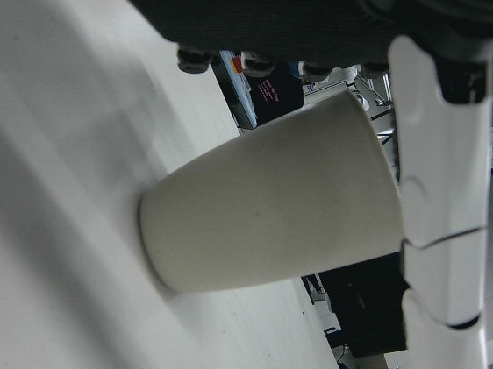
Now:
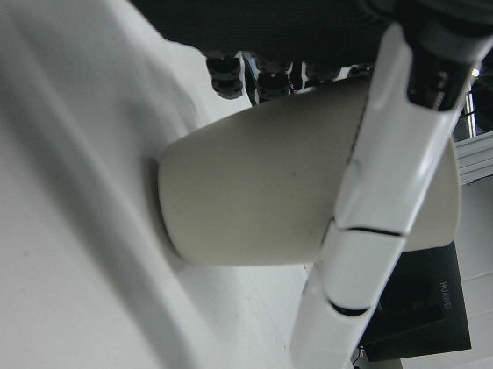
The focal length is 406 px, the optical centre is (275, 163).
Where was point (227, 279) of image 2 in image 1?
[214, 299]
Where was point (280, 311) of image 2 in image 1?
[264, 321]
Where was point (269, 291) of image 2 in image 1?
[254, 303]
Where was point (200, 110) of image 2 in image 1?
[183, 136]
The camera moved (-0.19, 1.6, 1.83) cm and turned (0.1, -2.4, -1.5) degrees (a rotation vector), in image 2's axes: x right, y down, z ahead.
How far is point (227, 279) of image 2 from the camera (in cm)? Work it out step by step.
Same point in image 1: (214, 299)
Lens distortion: small
With the camera's turn undone = (214, 299) rotated by (-0.1, 2.4, 1.5) degrees = (228, 298)
Shift in y = 298 − 279 = 19 px
Pixels from centre = 298 − 163 = 135 px
Depth = (focal length × move down − pixels from centre × move ahead) ÷ shift = (406 × 1.6 − 135 × 1.83) ÷ 19 = (649.6 − 247.05) ÷ 19 = 402.55 ÷ 19 = 21.2 cm
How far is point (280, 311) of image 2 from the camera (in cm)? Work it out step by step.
Same point in image 1: (264, 321)
Lens distortion: small
With the camera's turn undone = (264, 321) rotated by (-0.1, 2.4, 1.5) degrees = (277, 322)
Shift in y = 322 − 311 = 11 px
Pixels from centre = 322 − 163 = 159 px
Depth = (focal length × move down − pixels from centre × move ahead) ÷ shift = (406 × 1.6 − 159 × 1.83) ÷ 11 = (649.6 − 290.97) ÷ 11 = 358.63 ÷ 11 = 32.6 cm
